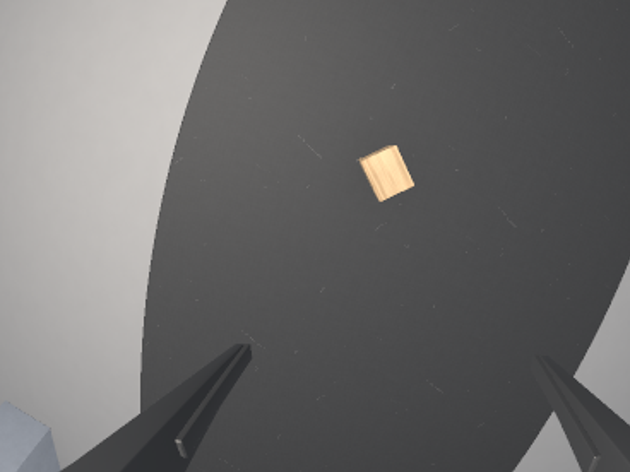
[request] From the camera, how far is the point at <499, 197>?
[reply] 33.5 cm
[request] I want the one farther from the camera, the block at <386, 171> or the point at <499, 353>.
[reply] the point at <499, 353>
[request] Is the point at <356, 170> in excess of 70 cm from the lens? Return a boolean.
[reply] false
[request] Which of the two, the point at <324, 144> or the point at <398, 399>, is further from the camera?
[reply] the point at <398, 399>
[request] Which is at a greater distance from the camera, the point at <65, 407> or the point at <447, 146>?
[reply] the point at <65, 407>
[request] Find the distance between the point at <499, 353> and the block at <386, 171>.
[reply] 24.7 cm
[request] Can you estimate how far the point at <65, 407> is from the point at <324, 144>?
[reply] 164.0 cm
